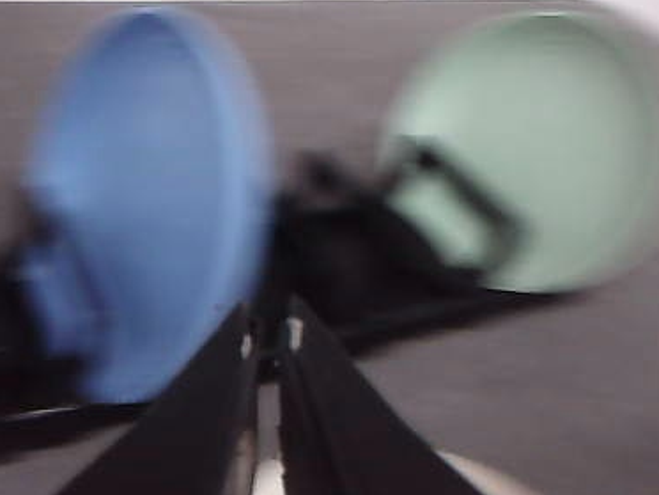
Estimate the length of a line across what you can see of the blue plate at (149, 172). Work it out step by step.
Actual size ≈ 18.7 cm
Edges: (136, 400), (158, 8)
Size in pixels = sqrt((158 - 136)^2 + (400 - 8)^2) = 393 px
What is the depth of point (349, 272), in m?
0.523
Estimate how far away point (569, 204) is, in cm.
53.4
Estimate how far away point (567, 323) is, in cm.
55.2
